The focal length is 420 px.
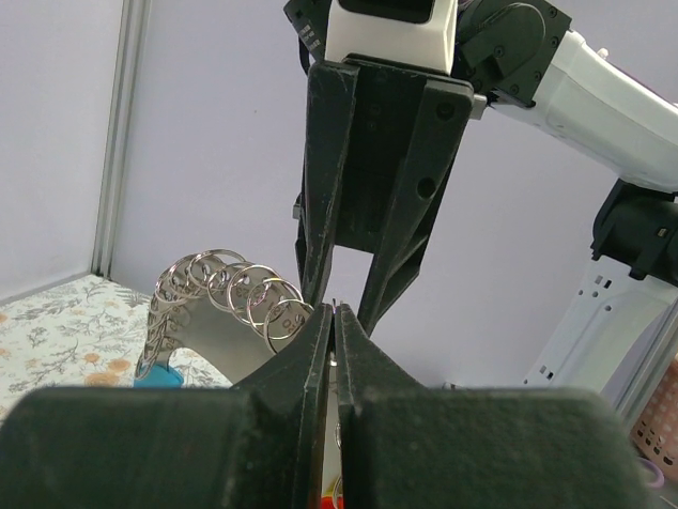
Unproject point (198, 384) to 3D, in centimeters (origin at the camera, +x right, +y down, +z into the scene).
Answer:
(-20.1, 18.6, 59.0)

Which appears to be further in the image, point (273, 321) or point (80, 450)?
point (273, 321)

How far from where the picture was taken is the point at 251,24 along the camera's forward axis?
71.6 cm

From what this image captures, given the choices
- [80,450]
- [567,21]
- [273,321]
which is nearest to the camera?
[80,450]

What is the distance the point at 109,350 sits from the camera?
606mm

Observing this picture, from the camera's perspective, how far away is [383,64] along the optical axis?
0.180m

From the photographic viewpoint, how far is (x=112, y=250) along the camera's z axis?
86.5 cm

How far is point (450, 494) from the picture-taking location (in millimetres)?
29

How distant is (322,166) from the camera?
186 mm

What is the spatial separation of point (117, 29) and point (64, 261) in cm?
43.4

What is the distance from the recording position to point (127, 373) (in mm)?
568

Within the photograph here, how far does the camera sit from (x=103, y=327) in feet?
2.143

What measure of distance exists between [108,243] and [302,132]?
0.466 m

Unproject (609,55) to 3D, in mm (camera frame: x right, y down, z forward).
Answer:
(404, -298, 616)

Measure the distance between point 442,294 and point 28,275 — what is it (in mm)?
725

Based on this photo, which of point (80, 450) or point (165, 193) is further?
point (165, 193)

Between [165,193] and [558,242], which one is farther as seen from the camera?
[165,193]

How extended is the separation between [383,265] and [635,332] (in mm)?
327

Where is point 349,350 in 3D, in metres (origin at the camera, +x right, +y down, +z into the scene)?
(0.002, 0.023, 0.100)

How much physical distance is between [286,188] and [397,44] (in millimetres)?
606

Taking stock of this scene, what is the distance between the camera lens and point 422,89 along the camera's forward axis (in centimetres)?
17.5

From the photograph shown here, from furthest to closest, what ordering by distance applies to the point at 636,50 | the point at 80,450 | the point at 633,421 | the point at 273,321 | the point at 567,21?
1. the point at 633,421
2. the point at 636,50
3. the point at 567,21
4. the point at 273,321
5. the point at 80,450

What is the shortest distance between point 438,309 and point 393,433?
75.6cm
